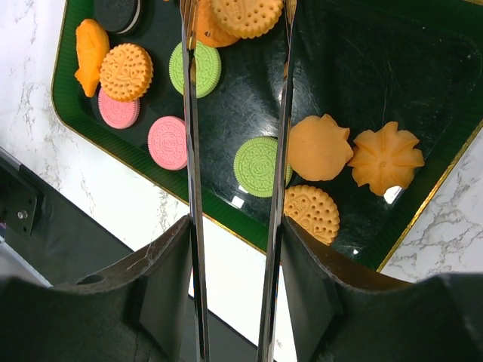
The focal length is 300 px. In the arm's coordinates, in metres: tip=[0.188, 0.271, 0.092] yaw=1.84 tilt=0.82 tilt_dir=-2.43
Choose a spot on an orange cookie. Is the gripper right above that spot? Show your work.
Orange cookie: at (91, 37)
Spot straight below the gripper: (281, 195)
Gap right in the image ~ -0.161 m
Gap up in the image ~ 0.128 m
Image right, in the arm's axes = (cos(yaw), sin(yaw)) = (cos(1.84), sin(1.84)) = (-0.266, 0.964)
Image up, in the arm's axes = (-sin(yaw), cos(yaw)) = (-0.964, -0.266)
Move = gap right * image right + gap up * image up = -0.161 * (-0.266, 0.964) + 0.128 * (-0.964, -0.266) = (-0.081, -0.189) m
Goal = tip + move = (0.188, 0.271) + (-0.081, -0.189) = (0.107, 0.082) m
Distance to move = sqrt((-0.081)**2 + (-0.189)**2) = 0.206 m
Lined up (within 0.02 m)? 0.206 >= 0.02, so no
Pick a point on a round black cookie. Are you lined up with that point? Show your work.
Round black cookie: at (118, 15)
Spot straight below the gripper: (281, 195)
Gap right in the image ~ -0.134 m
Gap up in the image ~ 0.143 m
Image right, in the arm's axes = (cos(yaw), sin(yaw)) = (cos(1.84), sin(1.84)) = (-0.266, 0.964)
Image up, in the arm's axes = (-sin(yaw), cos(yaw)) = (-0.964, -0.266)
Move = gap right * image right + gap up * image up = -0.134 * (-0.266, 0.964) + 0.143 * (-0.964, -0.266) = (-0.102, -0.167) m
Goal = tip + move = (0.188, 0.271) + (-0.102, -0.167) = (0.086, 0.104) m
Distance to move = sqrt((-0.102)**2 + (-0.167)**2) = 0.196 m
Lined up (within 0.02 m)? 0.196 >= 0.02, so no
